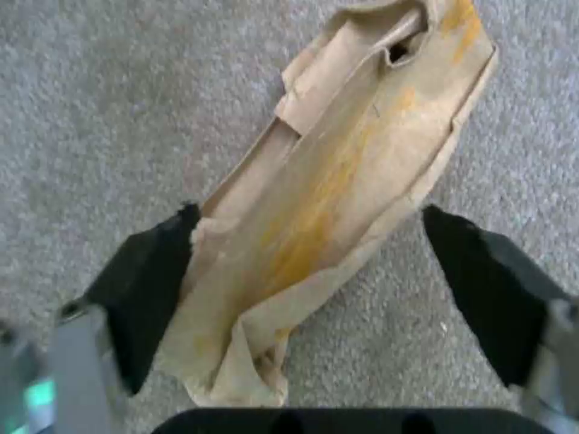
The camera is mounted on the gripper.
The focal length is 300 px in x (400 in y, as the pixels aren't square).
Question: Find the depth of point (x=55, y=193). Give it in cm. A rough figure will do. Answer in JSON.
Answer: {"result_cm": 14}

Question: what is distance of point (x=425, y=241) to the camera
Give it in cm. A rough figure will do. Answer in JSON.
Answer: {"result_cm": 16}

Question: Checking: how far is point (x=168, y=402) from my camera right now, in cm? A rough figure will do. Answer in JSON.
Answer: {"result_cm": 13}

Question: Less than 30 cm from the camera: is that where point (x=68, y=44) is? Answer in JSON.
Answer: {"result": true}

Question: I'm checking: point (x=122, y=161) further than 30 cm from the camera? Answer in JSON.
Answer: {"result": false}

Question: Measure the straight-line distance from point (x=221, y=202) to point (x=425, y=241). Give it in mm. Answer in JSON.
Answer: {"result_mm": 108}

